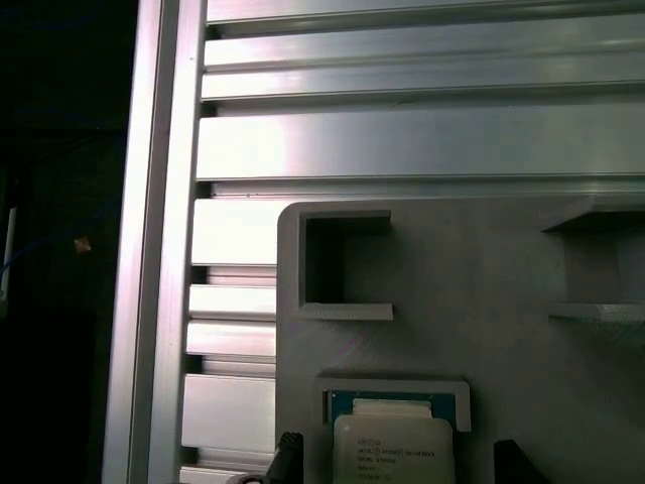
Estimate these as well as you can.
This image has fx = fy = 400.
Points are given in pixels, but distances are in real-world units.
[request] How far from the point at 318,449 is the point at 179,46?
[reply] around 175mm
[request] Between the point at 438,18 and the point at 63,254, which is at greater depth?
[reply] the point at 63,254
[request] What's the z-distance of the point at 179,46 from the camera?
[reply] around 177mm
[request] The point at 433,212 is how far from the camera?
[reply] around 135mm
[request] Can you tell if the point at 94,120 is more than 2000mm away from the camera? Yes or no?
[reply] no
